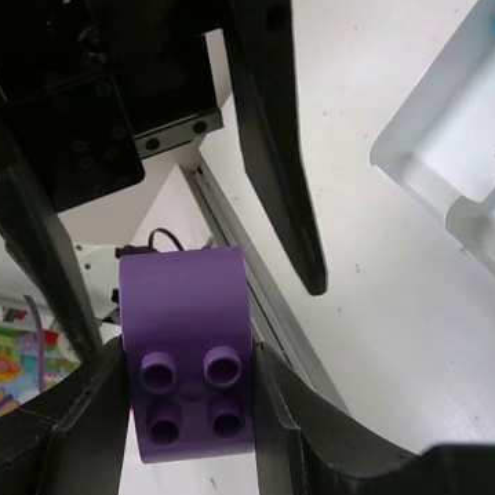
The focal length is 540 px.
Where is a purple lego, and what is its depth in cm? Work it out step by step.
Pixel: (186, 305)
Edges: (179, 251), (198, 456)
Size in pixels = √((198 − 179)² + (456 − 251)²) = 206 px
Actual size ≈ 5.3 cm
Depth = focal length × actual size / size in pixels = 540 × 5.3 / 206 = 13.9 cm
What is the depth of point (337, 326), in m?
0.492
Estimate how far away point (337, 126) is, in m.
0.556
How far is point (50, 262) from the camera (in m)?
0.154
